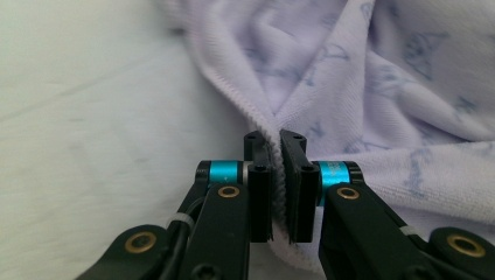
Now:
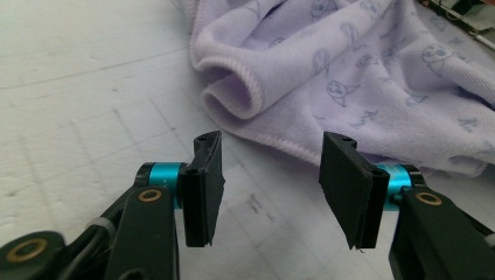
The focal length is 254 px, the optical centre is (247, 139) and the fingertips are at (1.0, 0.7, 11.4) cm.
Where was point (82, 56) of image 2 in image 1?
[41, 82]
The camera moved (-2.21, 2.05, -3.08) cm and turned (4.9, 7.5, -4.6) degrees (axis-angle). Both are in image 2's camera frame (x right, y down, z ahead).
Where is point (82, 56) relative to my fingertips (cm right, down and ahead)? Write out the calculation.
Same point in image 1: (41, 82)
Lens distortion: small
Without the rotation = (41, 82) rotated by (-4.9, -7.5, 4.6) degrees = (-11, 79)
Parallax in x = -11 - 82 = -93 px
Pixels from centre = -11 - 247 = -258 px
Depth = (focal length * move right - pixels from centre * move ahead) / parallax = (254 * (-2.21) - (-258) * (-3.08)) / (-93) = (-561.34 - 794.64) / (-93) = -1355.98 / (-93) = 14.6 cm
Right of the camera = (x - centre x) * depth / focal length = (82 - 247) * 14.6 / 254 = -9.5 cm
Down from the camera = (y - centre y) * depth / focal length = (56 - 139) * 14.6 / 254 = -4.8 cm
From the fingertips = (right, down, depth) - fingertips = (-9.5, -4.8, 14.6) - (1.0, 0.7, 11.4) = (-10.5, -5.5, 3.2) cm
Would closing now pinch that exact spot? no
